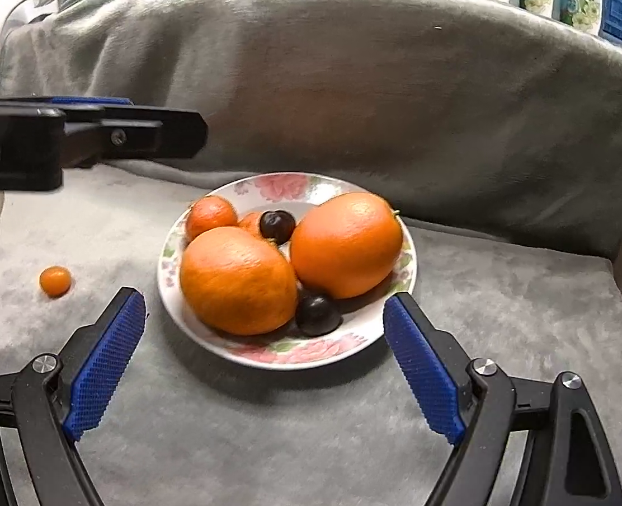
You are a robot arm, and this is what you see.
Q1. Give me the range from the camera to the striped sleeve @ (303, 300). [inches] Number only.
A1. not found

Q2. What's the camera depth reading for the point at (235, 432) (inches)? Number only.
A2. 6.8

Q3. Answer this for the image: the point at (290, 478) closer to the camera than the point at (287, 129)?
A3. yes

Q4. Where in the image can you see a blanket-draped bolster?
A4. (343, 71)

